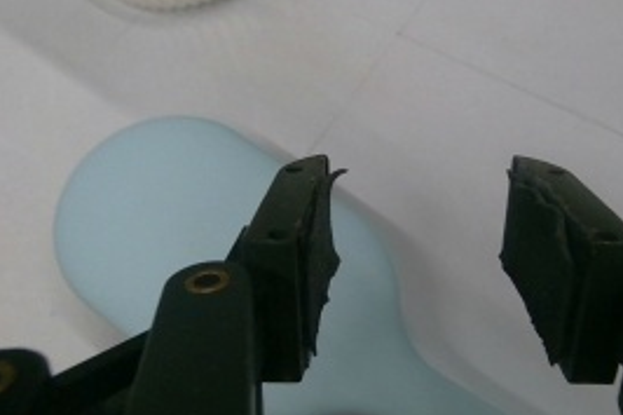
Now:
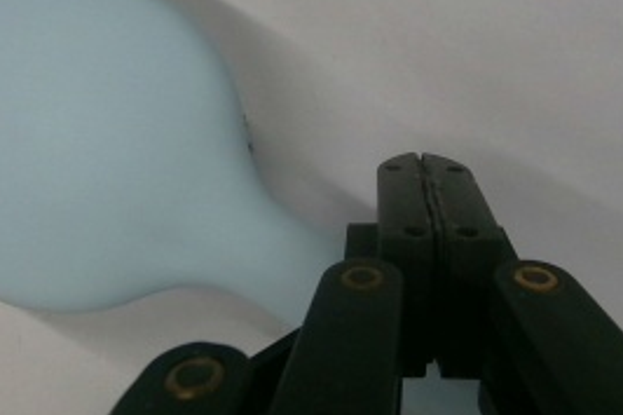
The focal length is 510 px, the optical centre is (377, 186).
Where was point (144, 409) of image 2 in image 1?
on the gripper
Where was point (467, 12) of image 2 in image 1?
hidden
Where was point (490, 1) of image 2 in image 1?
hidden
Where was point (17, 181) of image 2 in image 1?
hidden
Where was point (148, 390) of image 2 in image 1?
on the gripper
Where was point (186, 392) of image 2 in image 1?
on the gripper
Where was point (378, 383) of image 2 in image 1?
on the gripper
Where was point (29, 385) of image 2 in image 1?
out of view
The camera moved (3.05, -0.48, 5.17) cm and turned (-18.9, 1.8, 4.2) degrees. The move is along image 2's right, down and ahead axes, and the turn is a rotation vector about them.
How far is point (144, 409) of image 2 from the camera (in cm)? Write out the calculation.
In image 1: it moves with the camera, so can't triangulate
Depth ~ 5.3 cm
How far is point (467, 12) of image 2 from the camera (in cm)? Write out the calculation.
In image 1: hidden, so can't triangulate
Depth ~ 13.6 cm
